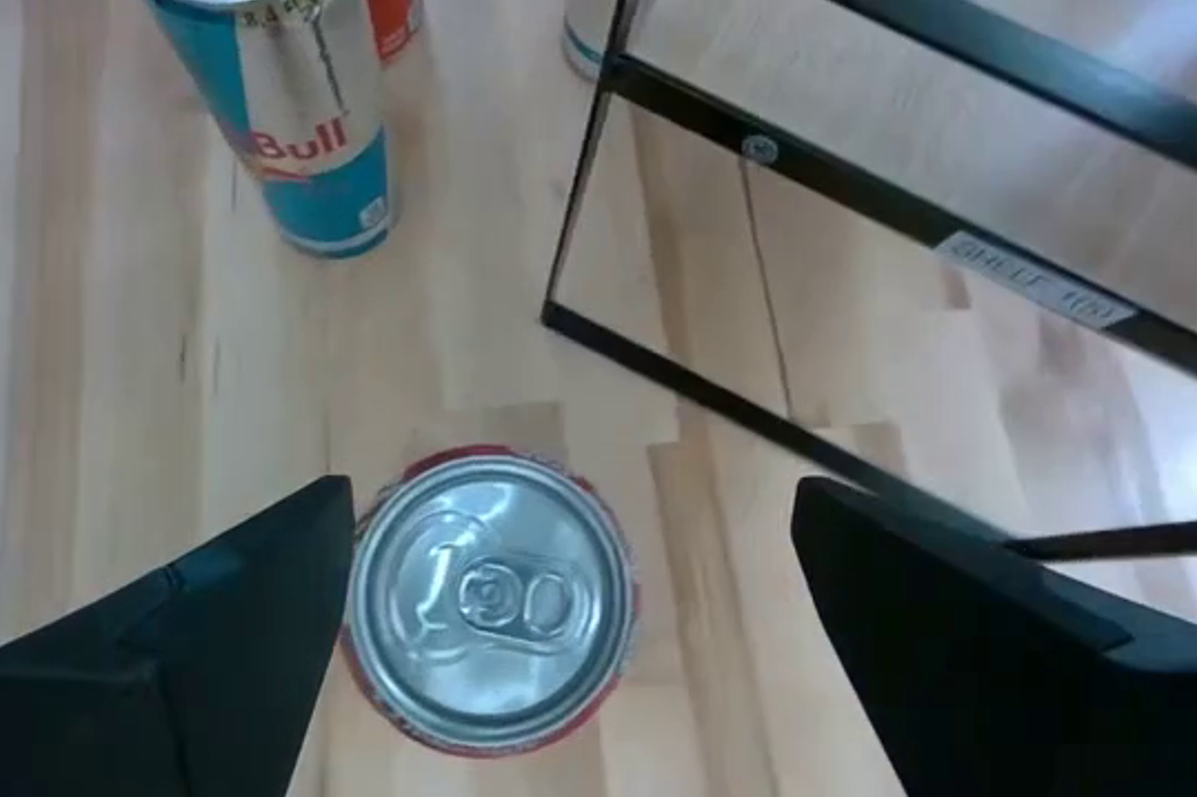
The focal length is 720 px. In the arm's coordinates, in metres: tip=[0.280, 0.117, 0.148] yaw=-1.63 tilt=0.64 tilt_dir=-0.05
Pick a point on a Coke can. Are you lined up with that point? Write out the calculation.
Coke can: pixel (491, 609)
Going straight down, the gripper lands at: (579, 531)
Gap right in the picture ~ -0.017 m
Gap up in the picture ~ -0.015 m
Picture right, in the arm's axes = (cos(yaw), sin(yaw)) = (cos(-1.63), sin(-1.63)) = (-0.059, -0.998)
Picture up, in the arm's axes = (-sin(yaw), cos(yaw)) = (0.998, -0.059)
Move = gap right * picture right + gap up * picture up = -0.017 * (-0.059, -0.998) + (-0.015) * (0.998, -0.059) = (-0.014, 0.018) m
New position = tip + move = (0.280, 0.117) + (-0.014, 0.018) = (0.266, 0.135) m
Length of the move = sqrt((-0.014)**2 + 0.018**2) = 0.023 m
Lined up (within 0.02 m)? 0.023 >= 0.02, so no
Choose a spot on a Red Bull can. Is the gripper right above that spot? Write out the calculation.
Red Bull can: pixel (274, 52)
Going straight down, the gripper lands at: (579, 531)
Gap right in the picture ~ -0.072 m
Gap up in the picture ~ 0.114 m
Picture right, in the arm's axes = (cos(yaw), sin(yaw)) = (cos(-1.63), sin(-1.63)) = (-0.059, -0.998)
Picture up, in the arm's axes = (-sin(yaw), cos(yaw)) = (0.998, -0.059)
Move = gap right * picture right + gap up * picture up = -0.072 * (-0.059, -0.998) + 0.114 * (0.998, -0.059) = (0.118, 0.065) m
New position = tip + move = (0.280, 0.117) + (0.118, 0.065) = (0.398, 0.182) m
Length of the move = sqrt(0.118**2 + 0.065**2) = 0.135 m
Lined up (within 0.02 m)? 0.135 >= 0.02, so no
